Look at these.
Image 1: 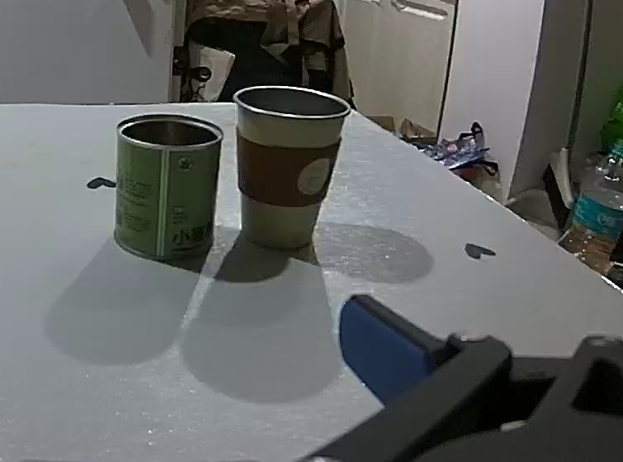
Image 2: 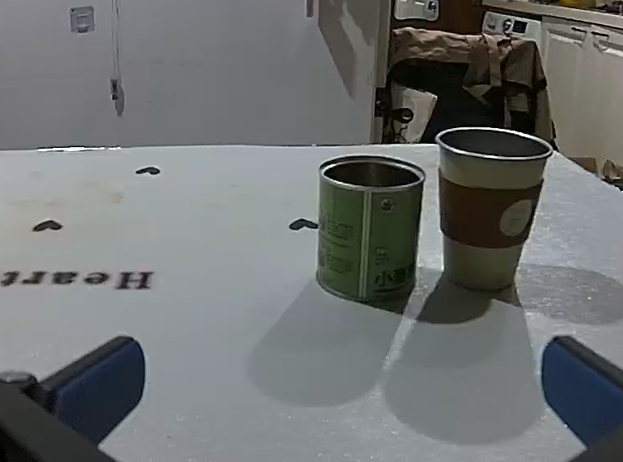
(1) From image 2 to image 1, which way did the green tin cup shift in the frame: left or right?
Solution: left
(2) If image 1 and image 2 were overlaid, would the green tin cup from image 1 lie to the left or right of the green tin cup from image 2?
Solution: left
